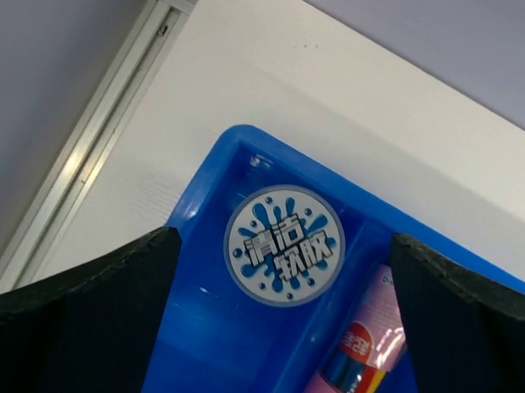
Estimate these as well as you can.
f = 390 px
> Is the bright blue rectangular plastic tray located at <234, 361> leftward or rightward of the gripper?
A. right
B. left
B
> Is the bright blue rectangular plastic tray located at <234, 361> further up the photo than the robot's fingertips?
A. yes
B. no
B
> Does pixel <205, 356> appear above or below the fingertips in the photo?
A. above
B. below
B
